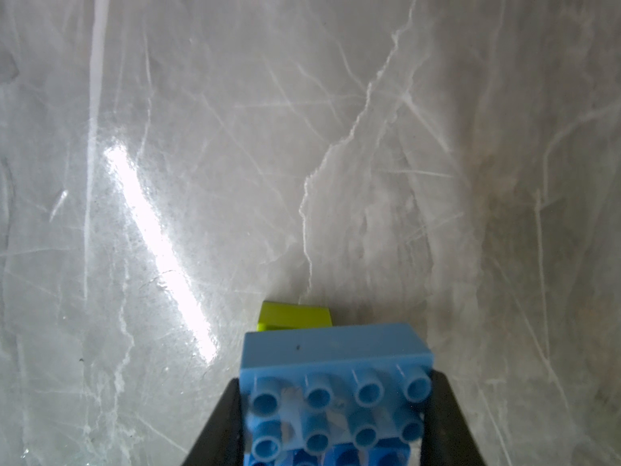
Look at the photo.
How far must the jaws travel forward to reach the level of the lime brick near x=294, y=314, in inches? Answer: 1.2 inches
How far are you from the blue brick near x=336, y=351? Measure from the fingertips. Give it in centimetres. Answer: 2.1 centimetres
